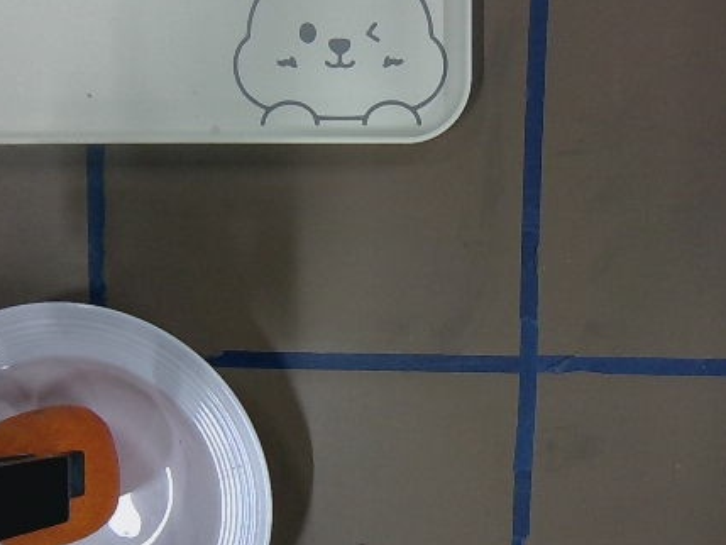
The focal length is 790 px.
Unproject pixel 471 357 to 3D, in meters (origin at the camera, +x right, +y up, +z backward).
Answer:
(0.062, -0.049, -0.443)

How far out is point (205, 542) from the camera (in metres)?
0.45

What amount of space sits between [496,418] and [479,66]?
0.20m

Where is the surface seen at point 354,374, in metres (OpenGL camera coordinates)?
(-0.005, -0.059, -0.450)

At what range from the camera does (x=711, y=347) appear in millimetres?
431

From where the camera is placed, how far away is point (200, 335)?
17.97 inches

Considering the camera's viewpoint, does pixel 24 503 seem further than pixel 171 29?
No

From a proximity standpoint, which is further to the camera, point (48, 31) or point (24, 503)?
point (48, 31)

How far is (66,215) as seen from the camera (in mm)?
458

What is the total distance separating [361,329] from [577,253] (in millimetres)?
129

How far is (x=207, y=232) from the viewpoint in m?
0.45

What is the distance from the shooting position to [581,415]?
1.444ft

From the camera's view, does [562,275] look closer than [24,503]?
No

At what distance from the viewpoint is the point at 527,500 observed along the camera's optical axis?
1.464 feet

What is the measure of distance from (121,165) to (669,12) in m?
0.31

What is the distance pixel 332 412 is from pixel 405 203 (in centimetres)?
12.6

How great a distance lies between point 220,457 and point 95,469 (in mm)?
63

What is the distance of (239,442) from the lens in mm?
427

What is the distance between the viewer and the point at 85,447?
1.367 feet

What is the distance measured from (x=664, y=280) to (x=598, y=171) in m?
0.07

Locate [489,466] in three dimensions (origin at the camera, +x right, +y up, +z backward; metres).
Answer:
(0.073, -0.112, -0.447)
